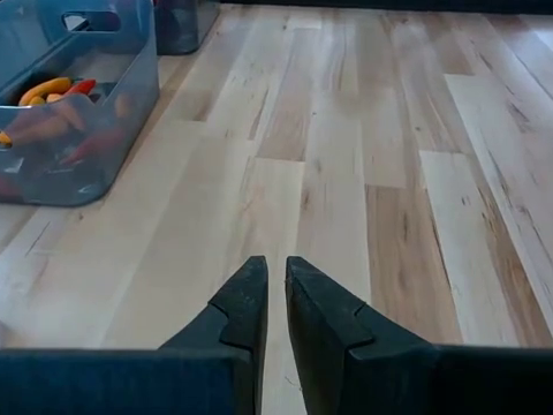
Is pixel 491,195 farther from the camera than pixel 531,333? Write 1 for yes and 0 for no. 1
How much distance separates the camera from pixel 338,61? Its depth is about 42.0 centimetres.
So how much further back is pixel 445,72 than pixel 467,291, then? Approximately 19.5 centimetres.
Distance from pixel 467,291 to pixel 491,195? ~9.1 centimetres
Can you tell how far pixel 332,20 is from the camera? Roughly 51.6 centimetres.
